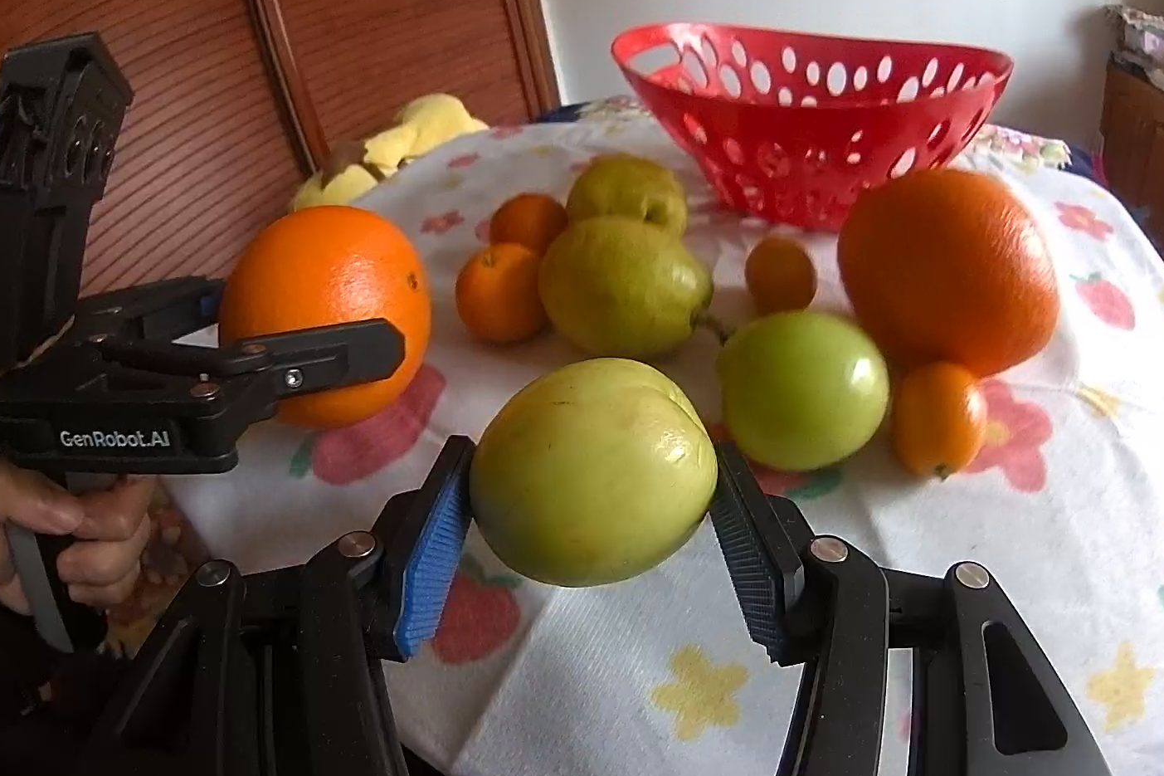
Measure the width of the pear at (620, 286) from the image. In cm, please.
Approx. 6.4 cm

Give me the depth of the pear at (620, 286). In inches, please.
Approx. 7.1 in

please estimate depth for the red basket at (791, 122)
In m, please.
Approx. 0.189 m

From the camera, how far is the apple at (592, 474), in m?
Approx. 0.086 m

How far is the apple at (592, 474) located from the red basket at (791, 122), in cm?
Approx. 16.9 cm

